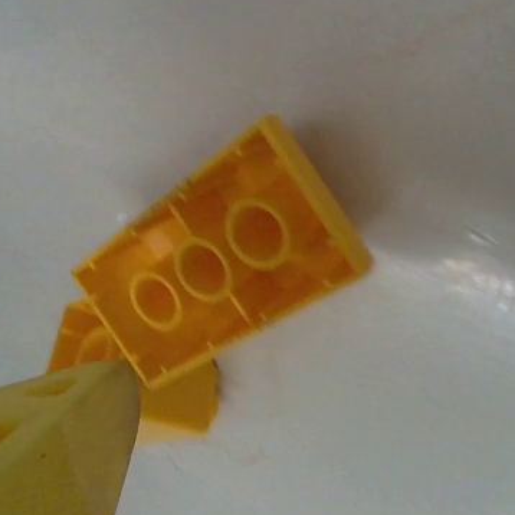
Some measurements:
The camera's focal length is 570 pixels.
Prompt: Could a small rightward step, from the camera's view, help line the gripper up with the smaller yellow brick located at (180,404)?
[1] no
[2] yes
Response: 1

Prompt: Without any mirroring error, which side of the gripper does the smaller yellow brick located at (180,404) show up on in the camera image, right or left?
[1] left
[2] right
Response: 1

